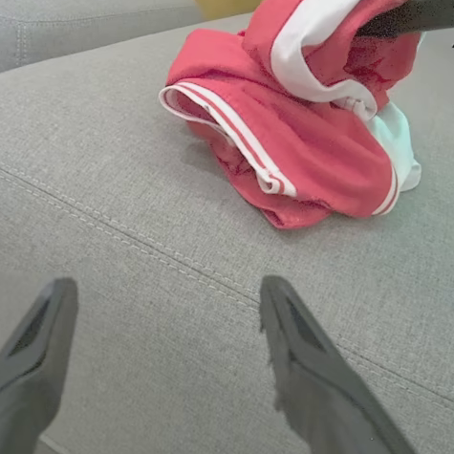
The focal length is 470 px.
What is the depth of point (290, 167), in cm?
29.4
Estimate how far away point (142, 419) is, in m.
0.320
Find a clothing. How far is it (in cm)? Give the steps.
Position in the image: (274, 90)
Edge pixels: (262, 2), (385, 212)
Span in pixels = sqrt((385 - 262)**2 + (212 - 2)**2) = 243 px
Real span ~ 16.0 cm
Distance = focal length * real span / span in pixels = 470 * 16.0 / 243 = 30.9 cm
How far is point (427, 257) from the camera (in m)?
0.314
